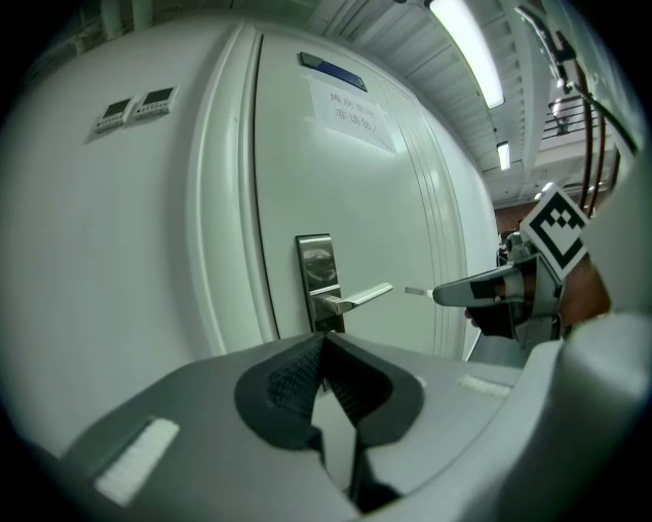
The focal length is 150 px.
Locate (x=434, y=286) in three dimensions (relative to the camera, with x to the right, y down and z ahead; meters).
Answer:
(0.408, 0.094, 0.510)

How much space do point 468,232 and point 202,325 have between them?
1.296m

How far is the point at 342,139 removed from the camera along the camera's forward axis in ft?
1.092

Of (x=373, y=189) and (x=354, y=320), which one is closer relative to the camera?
(x=354, y=320)

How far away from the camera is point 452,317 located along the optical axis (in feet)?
1.998

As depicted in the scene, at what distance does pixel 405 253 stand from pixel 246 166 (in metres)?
0.436

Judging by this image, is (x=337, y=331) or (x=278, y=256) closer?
(x=278, y=256)

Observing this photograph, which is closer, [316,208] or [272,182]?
[272,182]

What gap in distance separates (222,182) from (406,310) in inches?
20.66

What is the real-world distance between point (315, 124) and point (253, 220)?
280 millimetres

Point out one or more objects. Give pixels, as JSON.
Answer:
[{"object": "key", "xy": [417, 292]}]

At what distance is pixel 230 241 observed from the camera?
210 millimetres

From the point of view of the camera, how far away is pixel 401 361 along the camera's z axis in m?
0.065

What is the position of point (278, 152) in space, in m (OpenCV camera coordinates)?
(-0.090, -0.208, 0.256)

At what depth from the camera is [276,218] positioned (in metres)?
0.252

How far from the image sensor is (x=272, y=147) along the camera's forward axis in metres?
0.251

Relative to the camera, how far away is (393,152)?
1.438ft

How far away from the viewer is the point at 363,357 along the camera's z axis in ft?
0.234
